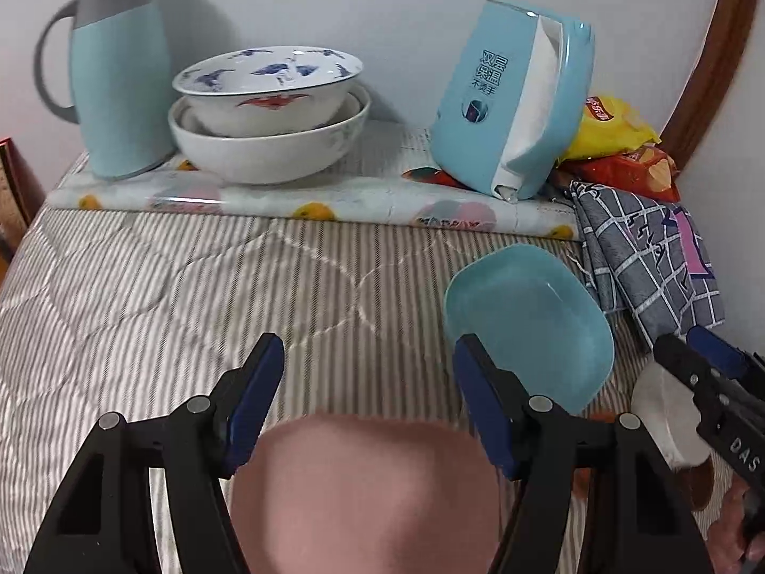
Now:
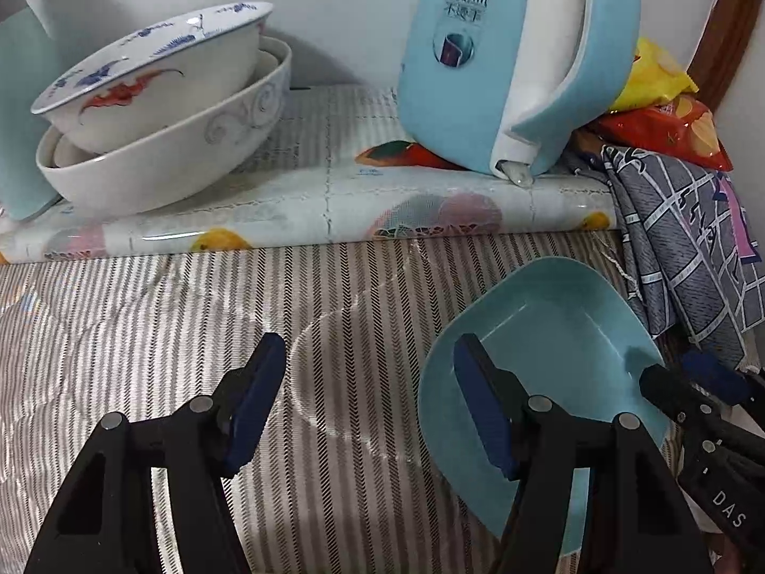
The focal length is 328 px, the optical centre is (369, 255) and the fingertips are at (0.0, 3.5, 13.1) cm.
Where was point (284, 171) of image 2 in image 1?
[352, 176]
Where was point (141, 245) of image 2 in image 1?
[252, 207]
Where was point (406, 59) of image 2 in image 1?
[442, 111]
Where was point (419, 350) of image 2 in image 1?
[441, 294]
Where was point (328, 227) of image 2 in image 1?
[389, 212]
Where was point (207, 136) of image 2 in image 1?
[326, 142]
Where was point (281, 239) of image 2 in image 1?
[357, 217]
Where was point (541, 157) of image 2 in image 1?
[526, 186]
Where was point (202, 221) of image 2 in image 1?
[303, 197]
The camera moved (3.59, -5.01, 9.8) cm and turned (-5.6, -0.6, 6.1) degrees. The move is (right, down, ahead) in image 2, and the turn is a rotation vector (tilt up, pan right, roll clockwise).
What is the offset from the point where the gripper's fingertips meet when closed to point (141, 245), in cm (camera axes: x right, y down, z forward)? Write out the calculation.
In image 1: (252, 207)
Lens distortion: too large to triangulate
Estimated depth ~ 16.5 cm
Right of the camera ~ -14.0 cm
Down from the camera ~ -0.6 cm
From the fingertips = (right, down, depth) - fingertips = (-14.0, -0.6, 16.5) - (0.0, 3.5, 13.1) = (-14.0, -4.1, 3.4) cm
Between the fingers? no
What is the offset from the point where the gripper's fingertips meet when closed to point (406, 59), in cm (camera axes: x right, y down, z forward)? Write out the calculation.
In image 1: (442, 111)
Lens distortion: too large to triangulate
Estimated depth ~ 20.5 cm
Right of the camera ~ 2.7 cm
Down from the camera ~ -14.2 cm
From the fingertips = (right, down, depth) - fingertips = (2.7, -14.2, 20.5) - (0.0, 3.5, 13.1) = (2.7, -17.7, 7.4) cm
Between the fingers? no
